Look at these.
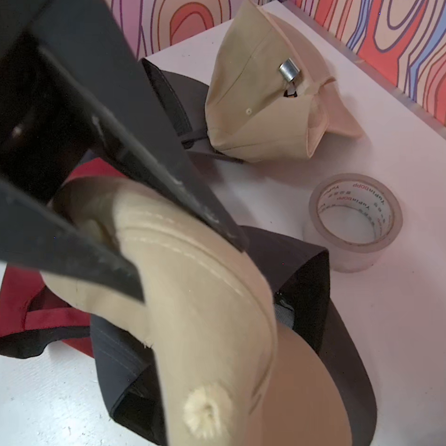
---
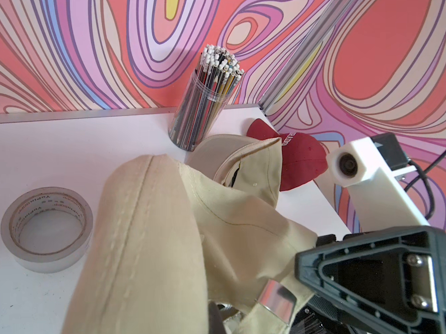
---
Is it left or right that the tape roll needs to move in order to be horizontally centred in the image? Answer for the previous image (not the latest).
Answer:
Left.
